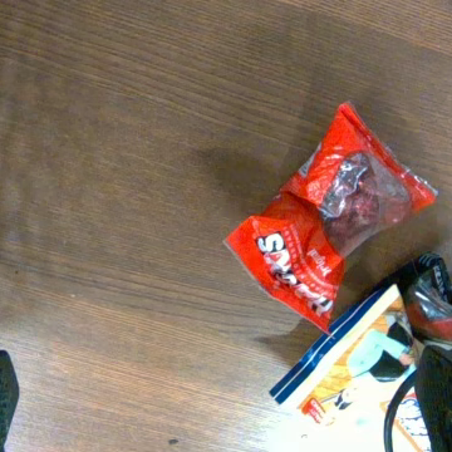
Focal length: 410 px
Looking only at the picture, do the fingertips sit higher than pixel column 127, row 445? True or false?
true
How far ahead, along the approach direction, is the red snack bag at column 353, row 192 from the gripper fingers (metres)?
0.217 meters
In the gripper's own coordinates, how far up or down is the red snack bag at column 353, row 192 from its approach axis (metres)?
down: 0.040 meters
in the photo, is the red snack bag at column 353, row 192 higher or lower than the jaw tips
higher
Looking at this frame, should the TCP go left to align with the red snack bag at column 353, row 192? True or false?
false
